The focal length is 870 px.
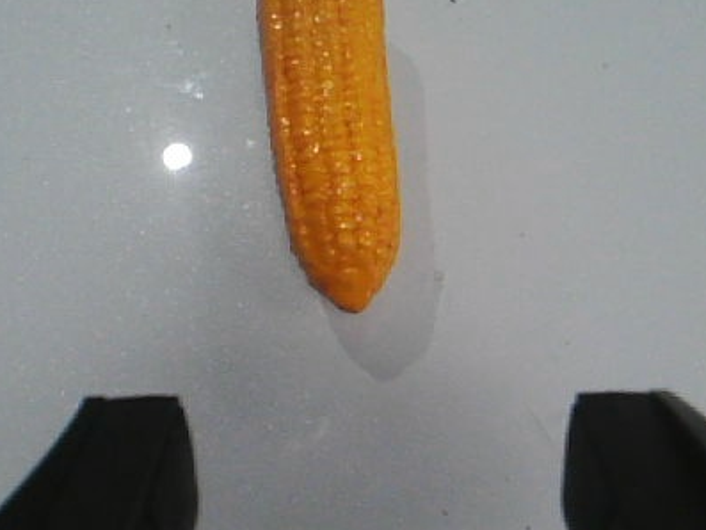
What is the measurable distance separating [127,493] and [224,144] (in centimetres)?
24.0

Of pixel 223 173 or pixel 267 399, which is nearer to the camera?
pixel 267 399

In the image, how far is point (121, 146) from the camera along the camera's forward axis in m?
0.324

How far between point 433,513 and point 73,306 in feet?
0.452

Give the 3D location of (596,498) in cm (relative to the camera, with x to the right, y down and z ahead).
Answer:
(2.7, 2.6, 10.0)

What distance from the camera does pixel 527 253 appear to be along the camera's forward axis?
29.6 centimetres

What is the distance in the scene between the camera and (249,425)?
282 millimetres

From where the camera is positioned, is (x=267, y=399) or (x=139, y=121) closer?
(x=267, y=399)

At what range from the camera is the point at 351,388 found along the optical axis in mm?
284

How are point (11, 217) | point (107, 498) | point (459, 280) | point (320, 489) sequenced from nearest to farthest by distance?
point (107, 498)
point (320, 489)
point (459, 280)
point (11, 217)

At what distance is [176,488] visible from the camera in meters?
0.104

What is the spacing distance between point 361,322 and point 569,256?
0.074 metres

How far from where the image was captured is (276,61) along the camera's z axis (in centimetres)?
28.7

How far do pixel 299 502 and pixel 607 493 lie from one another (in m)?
0.187

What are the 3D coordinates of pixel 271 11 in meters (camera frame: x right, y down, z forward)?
(-0.028, -0.086, 0.293)

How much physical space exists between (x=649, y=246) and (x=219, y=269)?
0.146m

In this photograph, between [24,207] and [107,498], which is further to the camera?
[24,207]

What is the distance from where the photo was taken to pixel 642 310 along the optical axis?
11.28 inches

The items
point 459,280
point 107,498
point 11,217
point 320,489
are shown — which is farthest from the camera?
point 11,217

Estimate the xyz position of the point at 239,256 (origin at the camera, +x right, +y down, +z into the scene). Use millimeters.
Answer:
(-39, -3, 304)

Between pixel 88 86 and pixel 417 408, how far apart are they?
17.6 cm

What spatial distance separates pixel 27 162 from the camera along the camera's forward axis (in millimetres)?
325

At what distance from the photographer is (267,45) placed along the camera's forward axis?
291 millimetres
